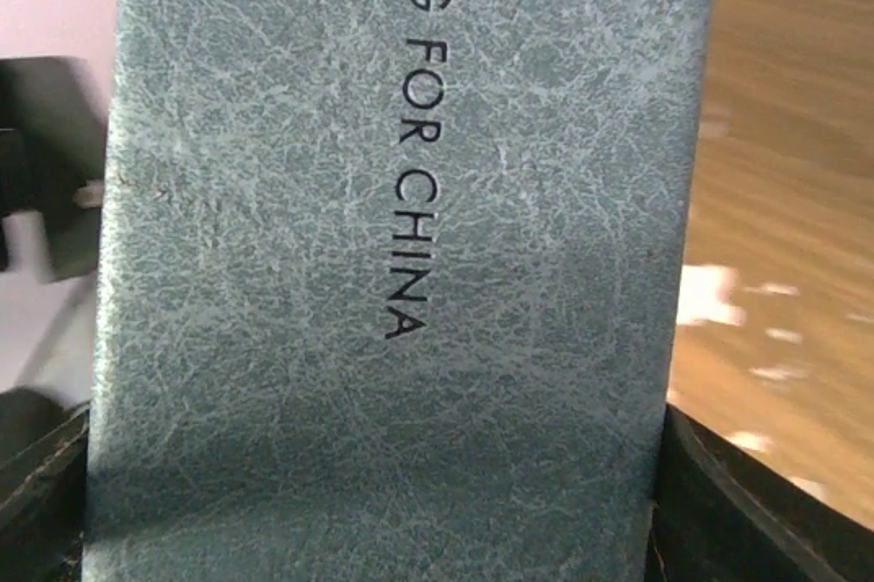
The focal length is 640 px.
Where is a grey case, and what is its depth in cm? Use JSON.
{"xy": [413, 38], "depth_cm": 7.0}
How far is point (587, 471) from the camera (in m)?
0.074
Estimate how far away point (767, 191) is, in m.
0.264
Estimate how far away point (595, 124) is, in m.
0.072
